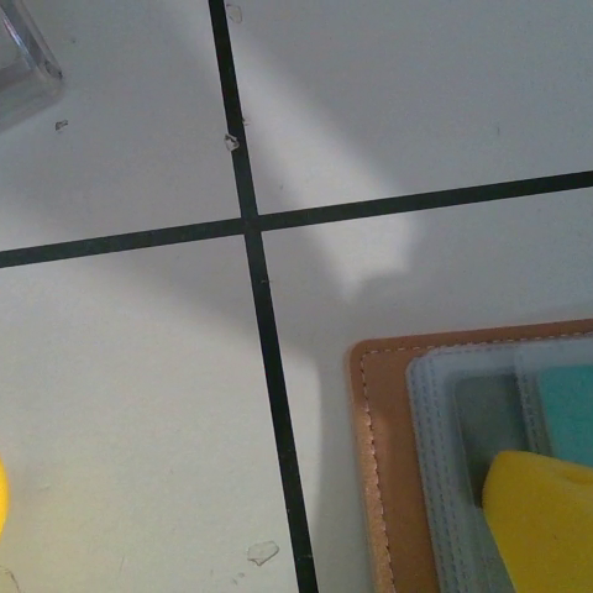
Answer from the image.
I need to move sideways to line up with the teal card at 587,414, and the move is 0.07 m right.
By my estimate, the teal card at 587,414 is 0.09 m from the camera.
Aiming the end effector at the teal card at 587,414 requires, in the camera image, a move up.
